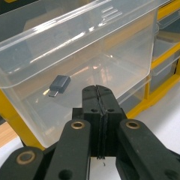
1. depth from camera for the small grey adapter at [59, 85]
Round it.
About 15 cm from the camera.
